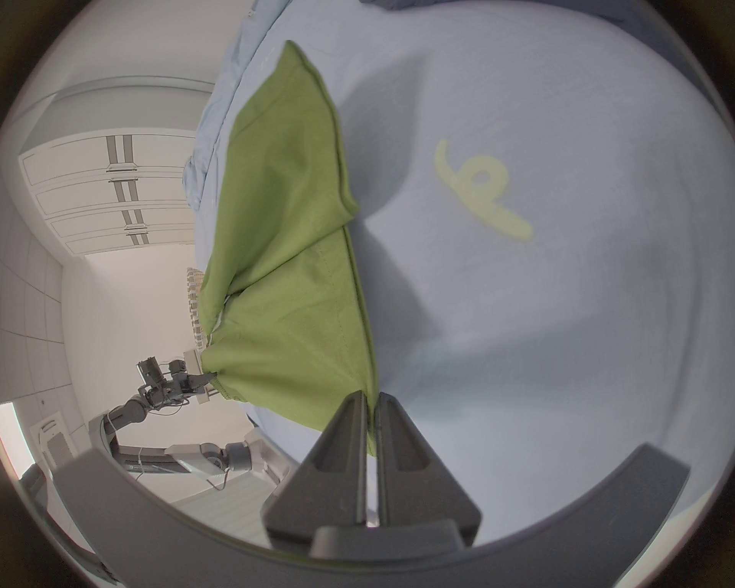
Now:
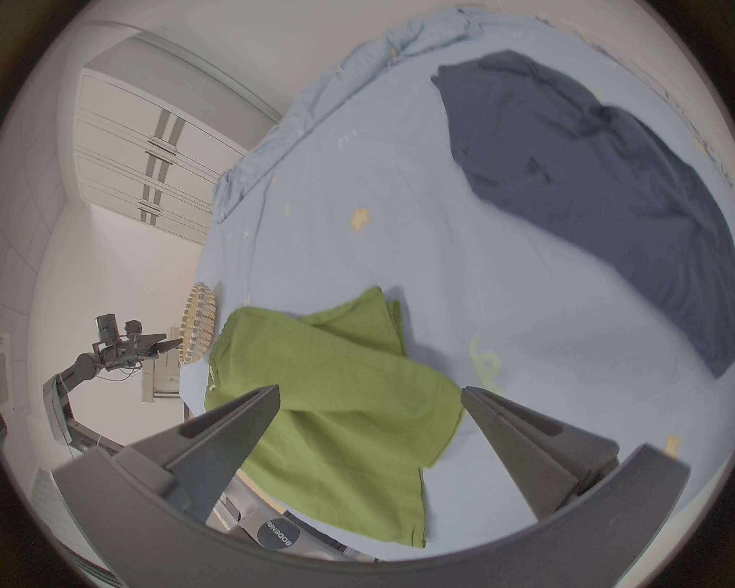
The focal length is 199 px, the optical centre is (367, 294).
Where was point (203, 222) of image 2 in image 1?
[191, 219]
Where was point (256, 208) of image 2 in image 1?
[214, 174]
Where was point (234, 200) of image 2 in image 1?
[200, 180]
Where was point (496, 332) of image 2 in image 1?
[476, 124]
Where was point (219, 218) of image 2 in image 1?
[195, 205]
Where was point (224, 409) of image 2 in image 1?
on the gripper
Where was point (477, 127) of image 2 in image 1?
out of view
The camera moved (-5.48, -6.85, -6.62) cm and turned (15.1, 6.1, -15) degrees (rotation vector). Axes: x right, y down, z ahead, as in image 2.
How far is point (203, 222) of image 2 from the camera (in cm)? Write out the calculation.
Match in image 1: (191, 219)
Lens distortion: too large to triangulate
Depth by eye ~ 153.6 cm
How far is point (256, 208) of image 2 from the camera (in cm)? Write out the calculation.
Match in image 1: (214, 174)
Lens distortion: too large to triangulate
Depth by eye ~ 54.7 cm
